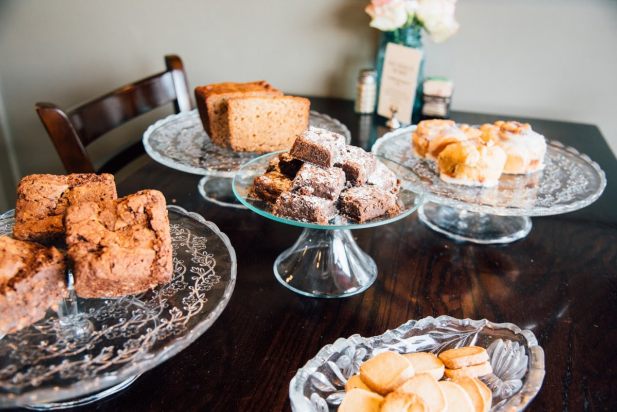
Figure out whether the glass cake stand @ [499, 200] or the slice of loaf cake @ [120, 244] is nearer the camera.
slice of loaf cake
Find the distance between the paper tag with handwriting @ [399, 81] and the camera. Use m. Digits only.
1.216
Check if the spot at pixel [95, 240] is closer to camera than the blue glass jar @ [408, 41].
yes
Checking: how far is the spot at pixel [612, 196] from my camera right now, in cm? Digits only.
104.4
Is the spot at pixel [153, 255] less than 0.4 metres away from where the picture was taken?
no
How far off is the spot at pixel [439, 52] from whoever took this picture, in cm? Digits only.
127.4
